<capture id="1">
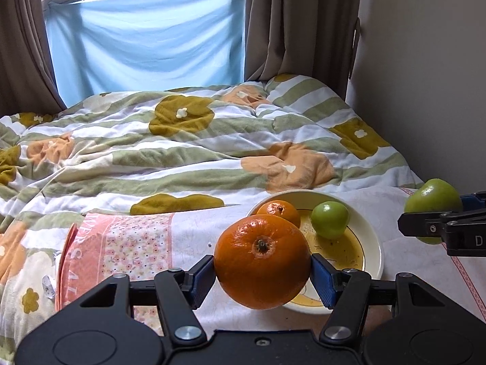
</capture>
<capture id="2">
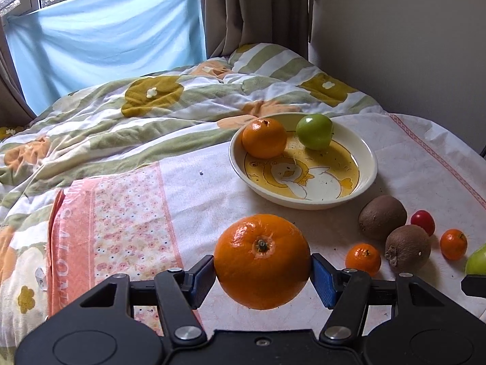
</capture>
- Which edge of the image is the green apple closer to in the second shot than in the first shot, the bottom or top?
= top
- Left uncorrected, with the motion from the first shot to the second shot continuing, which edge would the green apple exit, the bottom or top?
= top
